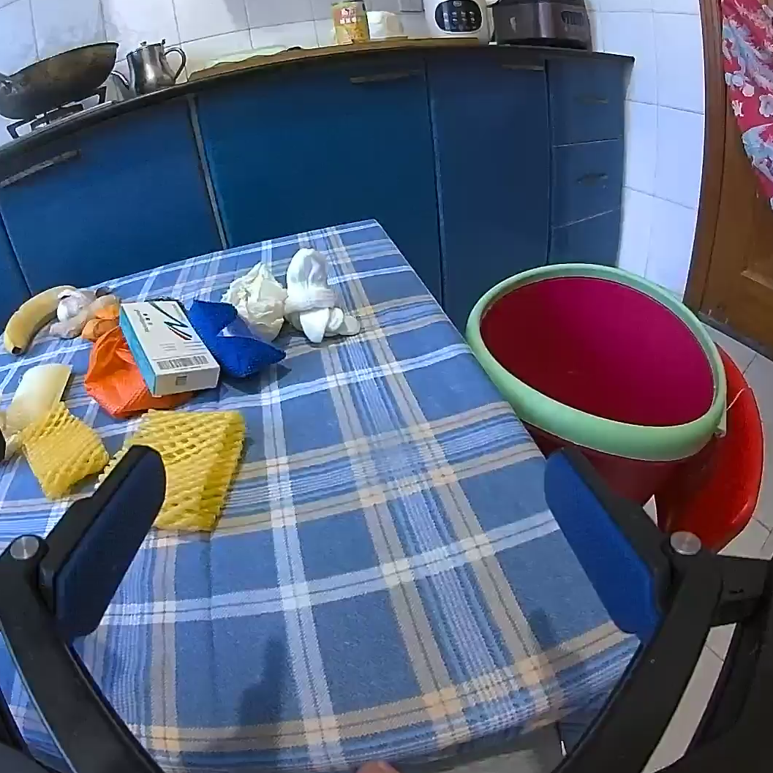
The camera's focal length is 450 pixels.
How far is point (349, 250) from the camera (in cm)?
51.1
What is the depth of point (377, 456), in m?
0.246
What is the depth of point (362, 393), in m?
0.297
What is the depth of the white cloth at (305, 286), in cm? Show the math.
True size ≈ 7.0 cm
Edges: (292, 259), (329, 335)
Apparent size = √((329 − 292)² + (335 − 259)²) = 85 px
Distance = focal length × true size / apparent size = 450 × 7.0 / 85 = 37.1 cm
